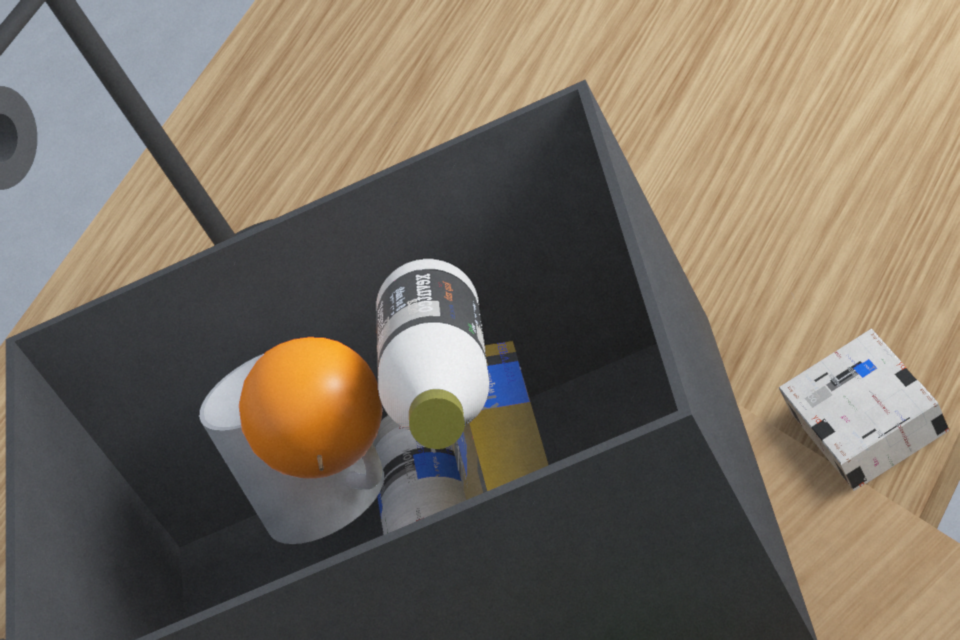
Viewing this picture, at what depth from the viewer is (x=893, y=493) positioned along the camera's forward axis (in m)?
1.424

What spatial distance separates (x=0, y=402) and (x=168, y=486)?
293 mm

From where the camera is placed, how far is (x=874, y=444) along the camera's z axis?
4.657 feet

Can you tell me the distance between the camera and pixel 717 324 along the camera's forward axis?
158.2cm

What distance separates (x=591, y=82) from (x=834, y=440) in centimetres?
47.4

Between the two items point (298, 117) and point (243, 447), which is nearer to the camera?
point (243, 447)

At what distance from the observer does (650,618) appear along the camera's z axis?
131.8 centimetres

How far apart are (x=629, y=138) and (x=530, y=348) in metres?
0.245

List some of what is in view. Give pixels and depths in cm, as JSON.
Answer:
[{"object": "bottle", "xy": [430, 351], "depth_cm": 131.6}]

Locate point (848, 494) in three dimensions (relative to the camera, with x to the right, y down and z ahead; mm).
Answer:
(221, 105, 1436)

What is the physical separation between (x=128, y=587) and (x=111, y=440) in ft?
0.350

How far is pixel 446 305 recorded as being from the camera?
136.7cm

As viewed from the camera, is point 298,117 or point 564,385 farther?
point 298,117

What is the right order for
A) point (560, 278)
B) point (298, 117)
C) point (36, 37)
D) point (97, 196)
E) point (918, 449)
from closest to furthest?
point (918, 449)
point (560, 278)
point (298, 117)
point (97, 196)
point (36, 37)

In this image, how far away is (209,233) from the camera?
5.736ft

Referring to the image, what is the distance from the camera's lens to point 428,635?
4.265 feet

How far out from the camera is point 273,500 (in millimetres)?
1479

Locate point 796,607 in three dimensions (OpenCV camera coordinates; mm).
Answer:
(176, 160, 1331)
